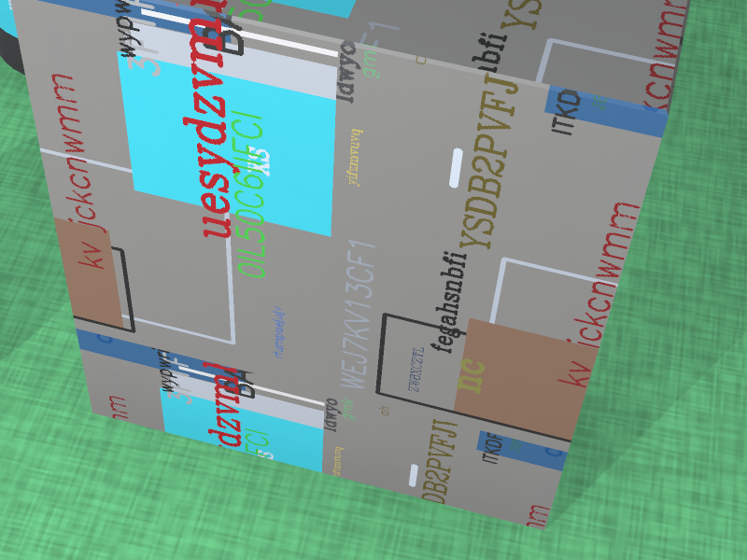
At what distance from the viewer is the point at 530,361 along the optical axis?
1.287ft

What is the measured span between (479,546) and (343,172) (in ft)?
0.53

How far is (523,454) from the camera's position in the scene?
1.408 feet

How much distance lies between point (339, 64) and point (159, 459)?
196 mm

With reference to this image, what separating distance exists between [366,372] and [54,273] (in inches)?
6.29

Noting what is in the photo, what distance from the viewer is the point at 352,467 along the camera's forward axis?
1.516 feet

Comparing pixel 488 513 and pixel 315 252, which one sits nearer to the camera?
pixel 315 252

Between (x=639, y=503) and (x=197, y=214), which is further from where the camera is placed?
(x=639, y=503)

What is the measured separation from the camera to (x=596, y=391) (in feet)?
1.63

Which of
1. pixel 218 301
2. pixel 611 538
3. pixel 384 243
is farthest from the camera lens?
pixel 611 538

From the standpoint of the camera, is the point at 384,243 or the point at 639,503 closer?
the point at 384,243

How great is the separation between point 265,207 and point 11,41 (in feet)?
0.80

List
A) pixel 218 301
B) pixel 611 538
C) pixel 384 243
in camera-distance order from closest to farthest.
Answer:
1. pixel 384 243
2. pixel 218 301
3. pixel 611 538

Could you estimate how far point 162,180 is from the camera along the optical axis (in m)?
0.38

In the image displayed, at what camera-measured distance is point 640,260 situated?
0.54m

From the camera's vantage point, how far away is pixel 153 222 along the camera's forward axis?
15.35 inches

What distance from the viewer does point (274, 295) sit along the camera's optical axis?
40.1cm

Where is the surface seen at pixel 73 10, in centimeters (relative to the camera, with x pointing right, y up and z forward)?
(-7.3, 6.6, 33.5)

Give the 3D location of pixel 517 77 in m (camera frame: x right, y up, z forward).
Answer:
(0.033, 0.047, 0.315)

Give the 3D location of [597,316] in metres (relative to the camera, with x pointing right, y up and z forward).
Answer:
(0.060, -0.010, 0.370)

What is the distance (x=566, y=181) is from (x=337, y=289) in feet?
0.28

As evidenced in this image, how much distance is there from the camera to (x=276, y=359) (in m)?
0.43

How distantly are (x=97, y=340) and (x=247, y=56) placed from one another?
5.80 inches
